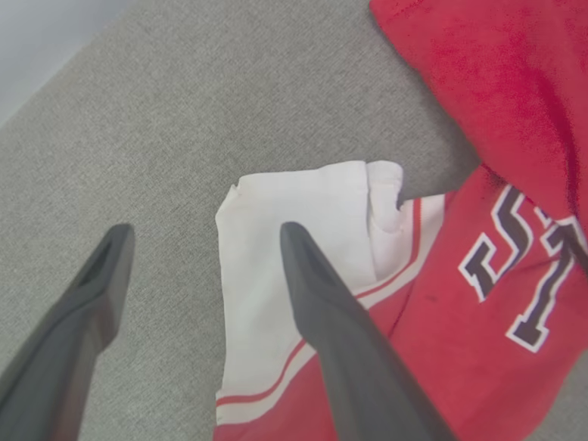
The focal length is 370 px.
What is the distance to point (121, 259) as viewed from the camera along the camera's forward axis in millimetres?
88

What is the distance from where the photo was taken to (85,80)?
250mm

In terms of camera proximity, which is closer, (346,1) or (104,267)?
(104,267)

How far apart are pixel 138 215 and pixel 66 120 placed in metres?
0.099

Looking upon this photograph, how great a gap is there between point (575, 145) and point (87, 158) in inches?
10.80

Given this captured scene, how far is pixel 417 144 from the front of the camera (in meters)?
0.228

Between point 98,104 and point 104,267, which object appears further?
point 98,104

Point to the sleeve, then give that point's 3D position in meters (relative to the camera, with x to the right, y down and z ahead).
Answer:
(256, 254), at (-0.022, 0.020, 0.221)

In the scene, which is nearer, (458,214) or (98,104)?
(458,214)

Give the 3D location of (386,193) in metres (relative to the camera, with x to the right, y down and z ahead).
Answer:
(0.049, -0.015, 0.215)

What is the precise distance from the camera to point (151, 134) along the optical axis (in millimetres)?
236

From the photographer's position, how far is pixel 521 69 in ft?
0.651

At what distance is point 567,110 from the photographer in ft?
0.637

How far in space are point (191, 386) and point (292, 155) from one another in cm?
15.0

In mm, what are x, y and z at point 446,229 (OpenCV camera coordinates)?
(69, 4, 187)

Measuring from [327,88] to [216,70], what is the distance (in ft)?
0.244

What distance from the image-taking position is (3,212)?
0.236 m

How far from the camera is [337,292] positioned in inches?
3.28
